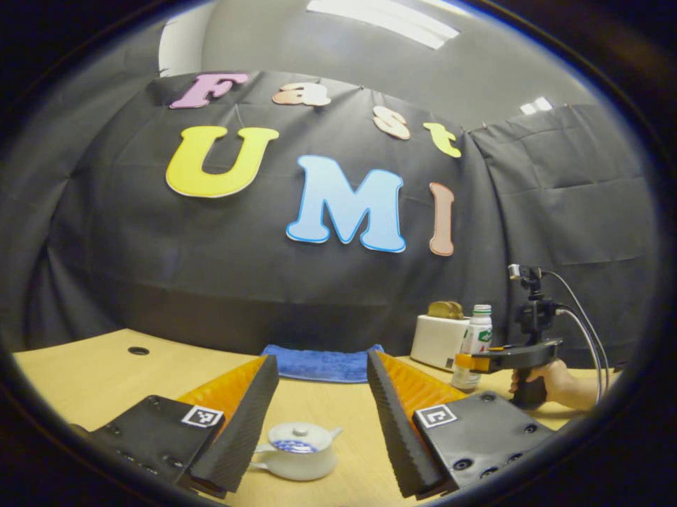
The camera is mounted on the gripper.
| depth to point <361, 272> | 26.3 in. |
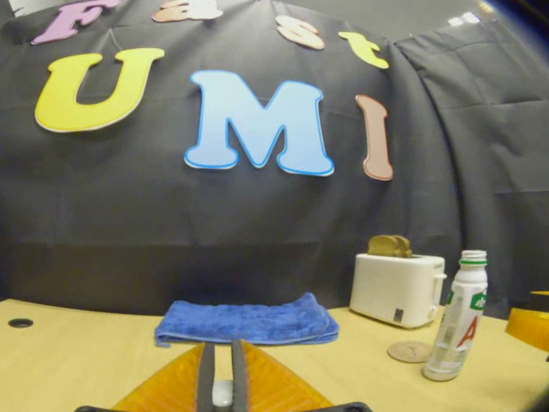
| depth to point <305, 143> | 26.7 in. |
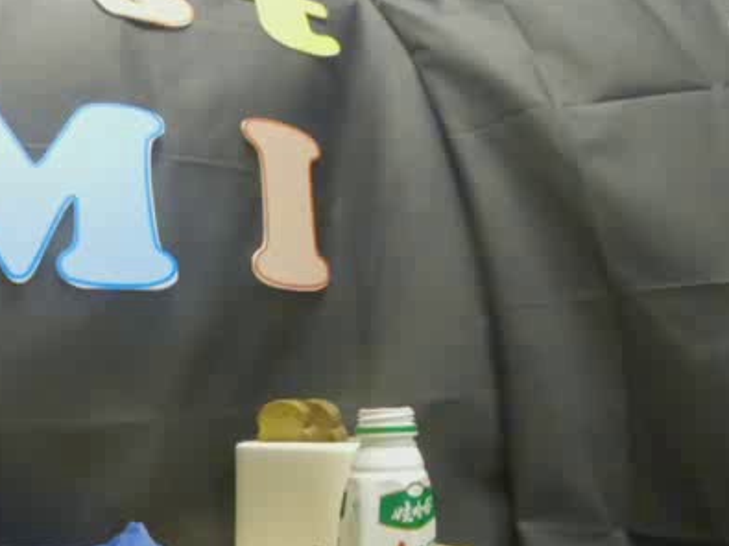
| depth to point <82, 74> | 31.6 in. |
